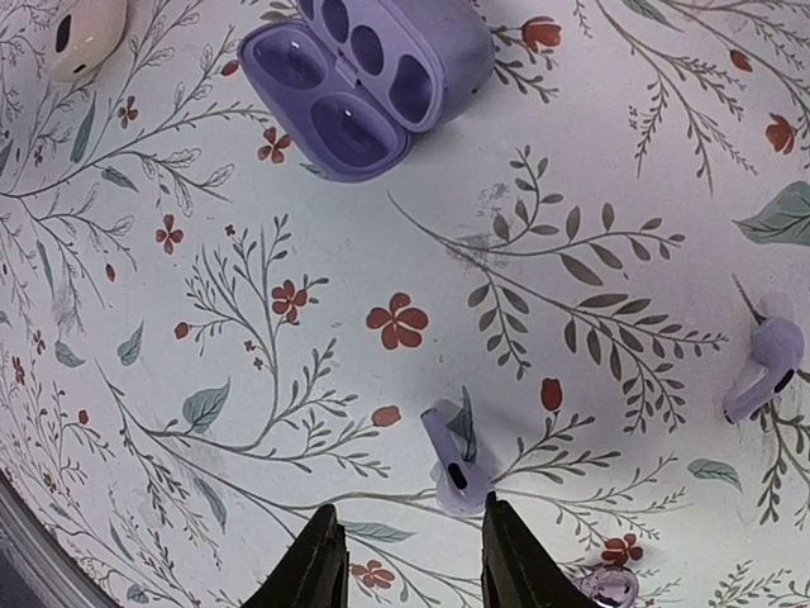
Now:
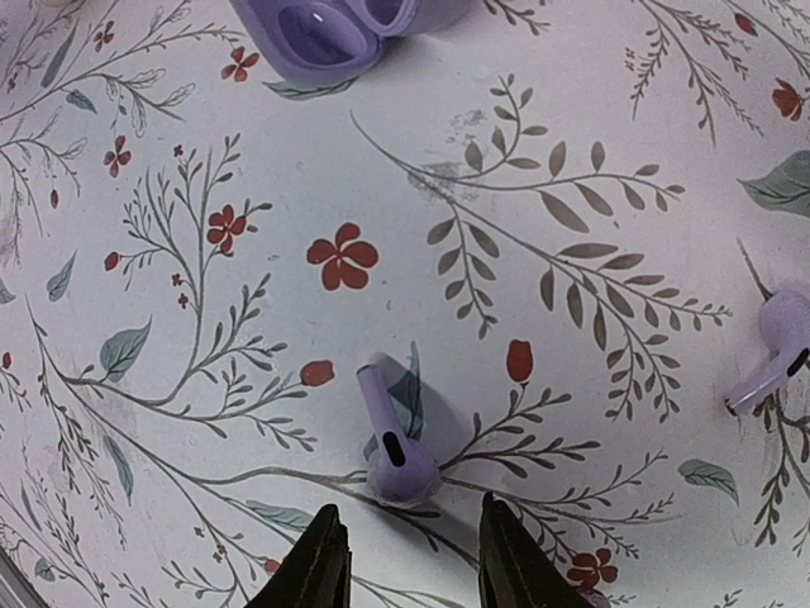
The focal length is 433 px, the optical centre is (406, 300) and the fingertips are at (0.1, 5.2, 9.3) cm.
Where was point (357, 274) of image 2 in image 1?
[411, 335]
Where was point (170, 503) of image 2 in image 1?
[263, 528]
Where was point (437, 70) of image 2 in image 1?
[461, 146]
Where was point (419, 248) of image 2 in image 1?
[462, 311]
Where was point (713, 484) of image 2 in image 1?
[718, 477]
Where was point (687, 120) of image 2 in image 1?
[687, 171]
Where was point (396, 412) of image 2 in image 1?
[454, 442]
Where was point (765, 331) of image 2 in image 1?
[757, 350]
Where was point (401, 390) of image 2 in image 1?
[457, 424]
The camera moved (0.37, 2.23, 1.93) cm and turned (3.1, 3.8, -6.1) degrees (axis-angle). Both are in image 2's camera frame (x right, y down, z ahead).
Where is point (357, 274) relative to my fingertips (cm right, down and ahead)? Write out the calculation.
Match in image 1: (411, 335)
Lens distortion: small
Without the rotation = (411, 335) rotated by (-3.1, -3.8, 6.1) degrees = (377, 358)
Disparity in y = 358 - 274 = 84 px
Pixels from centre = 358 - 300 = 58 px
Depth = (focal length · move down - pixels from centre · move ahead) / disparity = (433 · 2.23 - 58 · 1.93) / 84 = (965.59 - 111.94) / 84 = 853.65 / 84 = 10.2 cm
Right of the camera = (x - centre x) · depth / focal length = (357 - 406) · 10.2 / 433 = -1.2 cm
Down from the camera = (y - centre y) · depth / focal length = (274 - 300) · 10.2 / 433 = -0.6 cm
From the fingertips = (right, down, depth) - fingertips = (-1.2, -0.6, 10.2) - (0.1, 5.2, 9.3) = (-1.3, -5.8, 0.9) cm
Between the fingers? no
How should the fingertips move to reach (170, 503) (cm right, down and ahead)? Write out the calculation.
Match in image 1: (263, 528)
Lens distortion: large, but it mostly cancels out here
Without the rotation = (263, 528) rotated by (-3.1, -3.8, 6.1) degrees = (199, 546)
Disparity in y = 546 - 503 = 43 px
Pixels from centre = 546 - 300 = 246 px
Depth = (focal length · move down - pixels from centre · move ahead) / disparity = (433 · 2.23 - 246 · 1.93) / 43 = (965.59 - 474.78) / 43 = 490.81 / 43 = 11.4 cm
Right of the camera ≈ -7.6 cm
Down from the camera ≈ 6.5 cm
From the fingertips = (right, down, depth) - fingertips = (-7.6, 6.5, 11.4) - (0.1, 5.2, 9.3) = (-7.7, 1.3, 2.1) cm
Between the fingers? no
